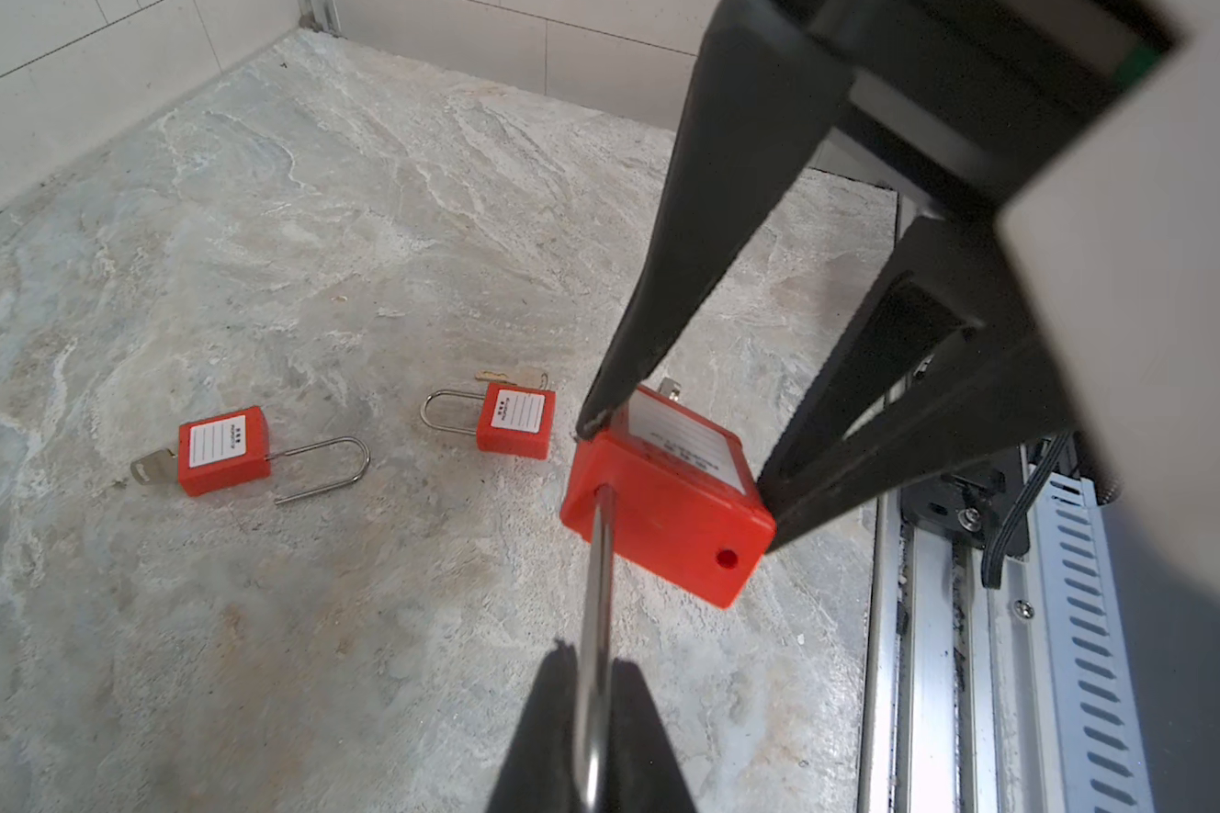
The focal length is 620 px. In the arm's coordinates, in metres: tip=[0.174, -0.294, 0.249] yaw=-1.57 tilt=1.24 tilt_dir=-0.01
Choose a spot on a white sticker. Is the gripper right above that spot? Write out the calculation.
White sticker: at (220, 438)
Where the gripper would land: below the image
Error right in the image ≈ -0.203 m
Error up in the image ≈ 0.189 m
Image right, in the arm's axes = (cos(yaw), sin(yaw)) = (cos(-1.57), sin(-1.57)) = (0.001, -1.000)
Image up, in the arm's axes = (-sin(yaw), cos(yaw)) = (1.000, 0.001)
Move = error right × image right + error up × image up = -0.203 × (0.001, -1.000) + 0.189 × (1.000, 0.001) = (0.189, 0.203) m
Goal = tip + move = (0.174, -0.294) + (0.189, 0.203) = (0.363, -0.091) m
Distance to move = √(0.189² + 0.203²) = 0.277 m
Lined up (within 0.02 m)? 0.277 ≥ 0.02, so no
